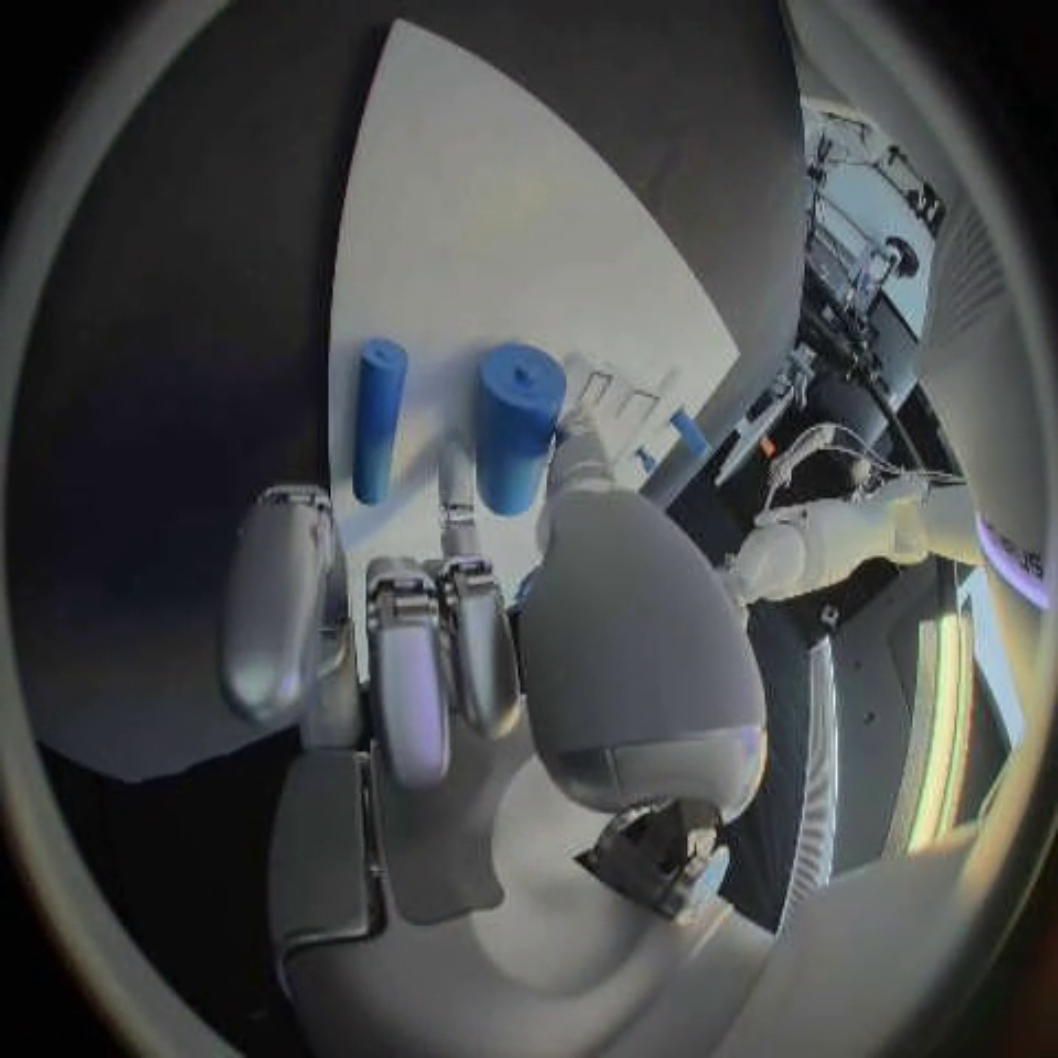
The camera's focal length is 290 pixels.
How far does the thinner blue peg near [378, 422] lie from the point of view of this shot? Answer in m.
0.082 m
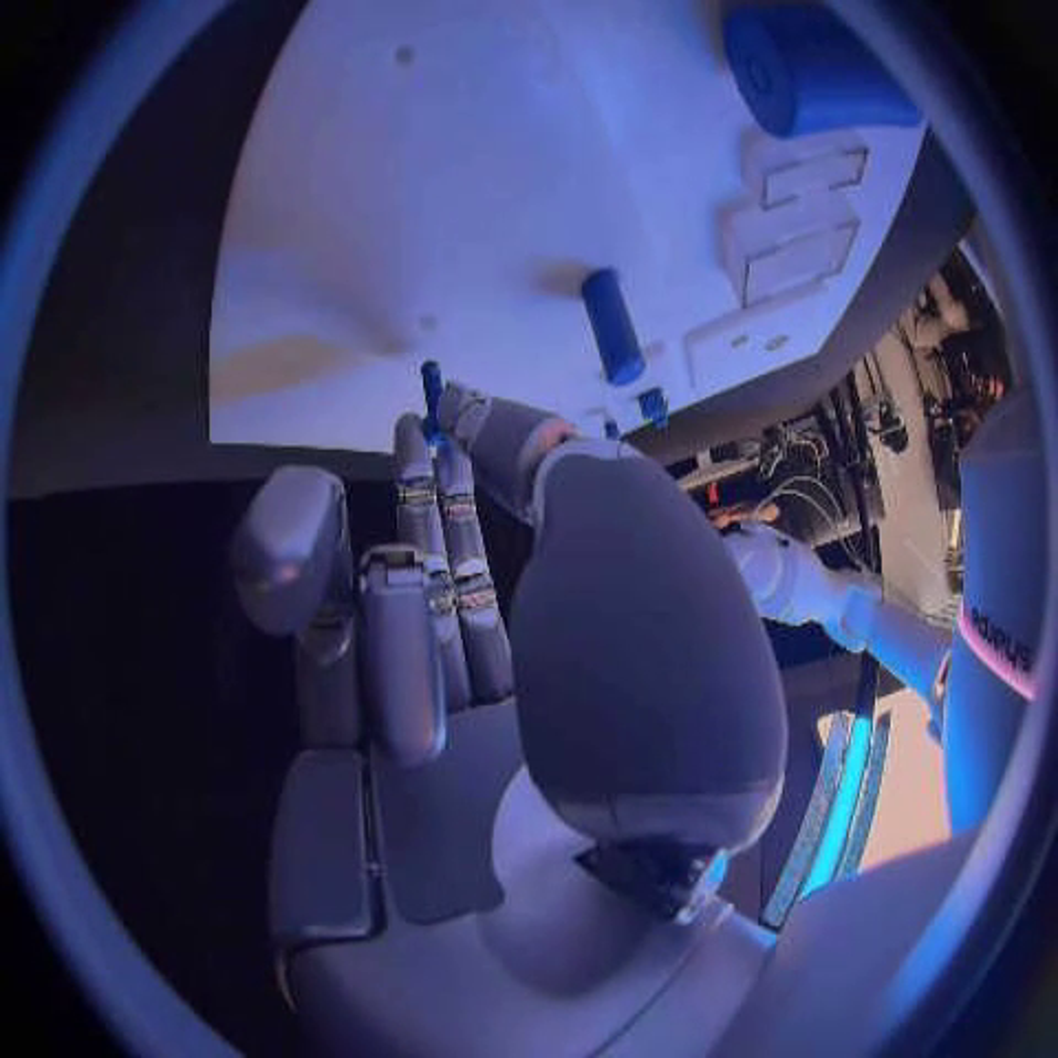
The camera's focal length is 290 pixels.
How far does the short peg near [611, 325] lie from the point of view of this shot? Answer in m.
0.099 m
